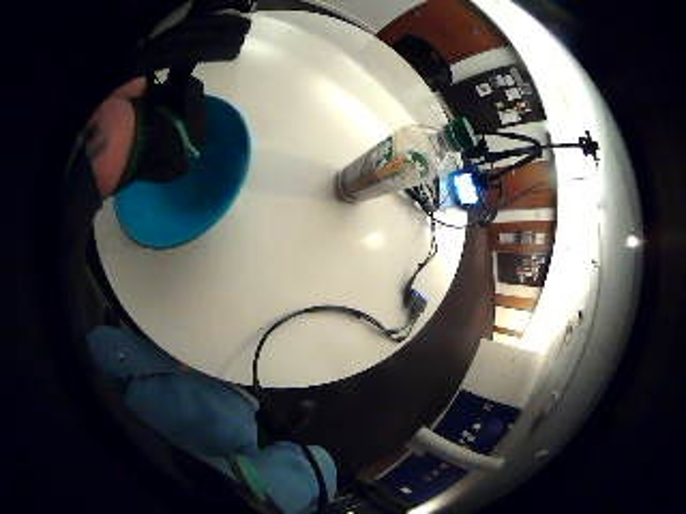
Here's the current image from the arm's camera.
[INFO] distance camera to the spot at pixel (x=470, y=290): 190.4 centimeters.
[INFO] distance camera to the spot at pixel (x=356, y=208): 28.8 centimeters.
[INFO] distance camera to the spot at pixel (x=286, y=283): 22.0 centimeters.
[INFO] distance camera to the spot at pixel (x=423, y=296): 39.9 centimeters.
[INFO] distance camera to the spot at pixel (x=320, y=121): 23.8 centimeters.
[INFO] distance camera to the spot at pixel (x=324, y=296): 25.5 centimeters.
